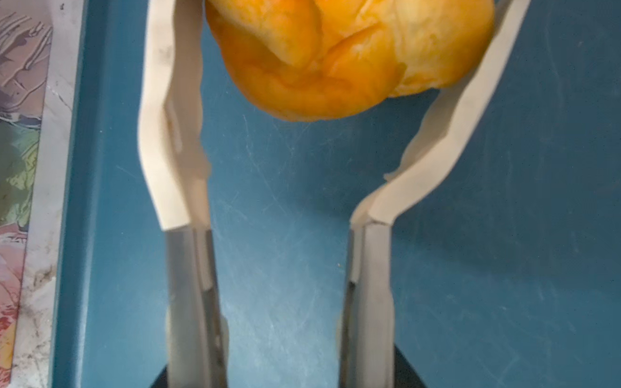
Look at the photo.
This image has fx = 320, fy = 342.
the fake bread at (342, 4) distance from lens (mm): 77
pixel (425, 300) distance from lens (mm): 135
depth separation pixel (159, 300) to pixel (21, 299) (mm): 26
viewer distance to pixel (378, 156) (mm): 130
